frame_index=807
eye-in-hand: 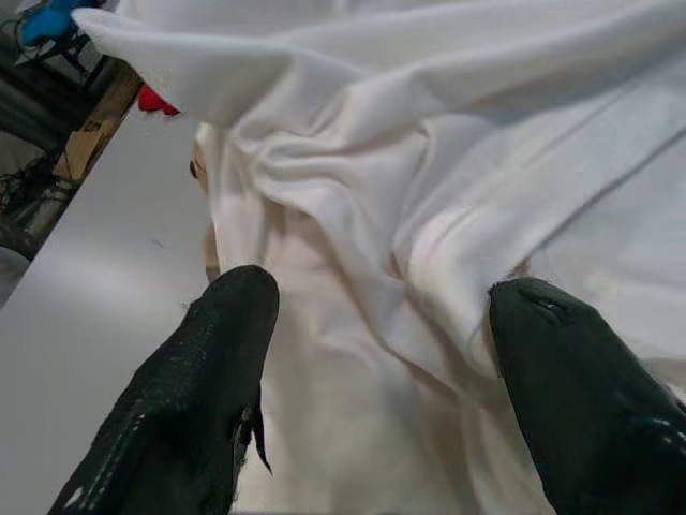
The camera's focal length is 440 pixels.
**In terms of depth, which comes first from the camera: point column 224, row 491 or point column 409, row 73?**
point column 224, row 491

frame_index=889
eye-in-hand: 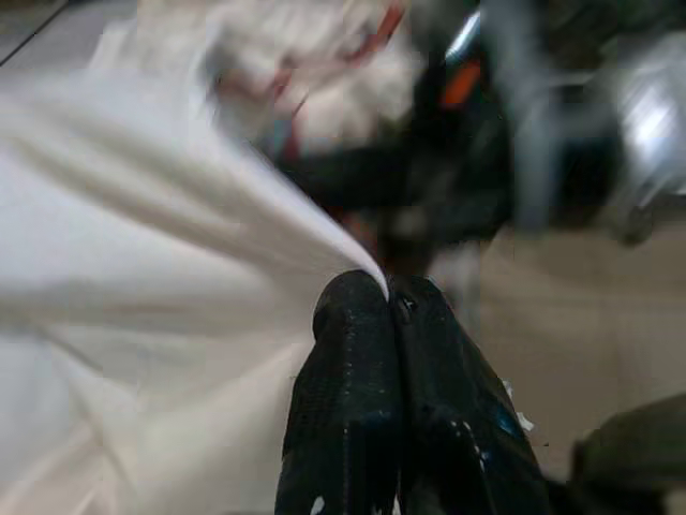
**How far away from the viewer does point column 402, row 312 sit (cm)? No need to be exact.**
8 cm

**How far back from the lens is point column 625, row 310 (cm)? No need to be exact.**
90 cm

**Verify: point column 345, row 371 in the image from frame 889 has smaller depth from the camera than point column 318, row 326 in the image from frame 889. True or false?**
true

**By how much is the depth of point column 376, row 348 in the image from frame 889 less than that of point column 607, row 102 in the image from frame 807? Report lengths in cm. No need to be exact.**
5 cm

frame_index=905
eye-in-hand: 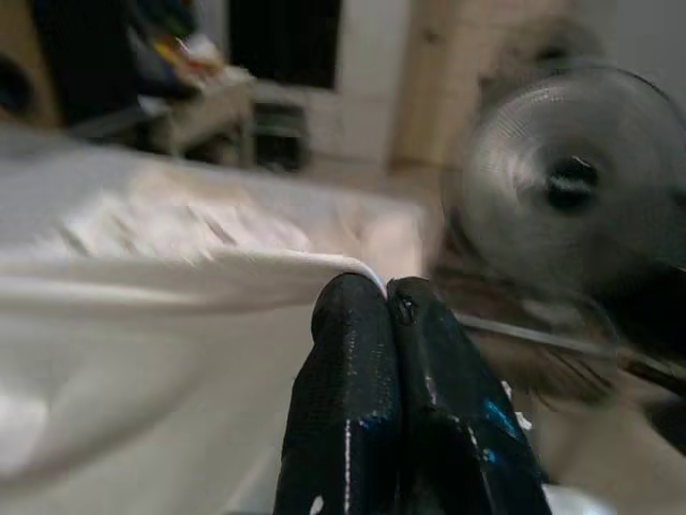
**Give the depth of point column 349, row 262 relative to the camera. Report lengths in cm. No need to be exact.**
10 cm

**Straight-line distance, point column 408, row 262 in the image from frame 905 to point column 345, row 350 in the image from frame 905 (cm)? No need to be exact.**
53 cm

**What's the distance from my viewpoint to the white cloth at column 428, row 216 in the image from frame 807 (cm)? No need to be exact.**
11 cm

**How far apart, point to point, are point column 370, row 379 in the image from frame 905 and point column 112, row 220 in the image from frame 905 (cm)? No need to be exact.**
51 cm

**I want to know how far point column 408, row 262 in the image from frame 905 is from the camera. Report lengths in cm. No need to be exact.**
58 cm

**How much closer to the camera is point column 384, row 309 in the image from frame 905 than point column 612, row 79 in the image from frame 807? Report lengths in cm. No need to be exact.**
3 cm

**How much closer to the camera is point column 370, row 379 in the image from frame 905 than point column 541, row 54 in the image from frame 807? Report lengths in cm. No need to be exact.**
4 cm

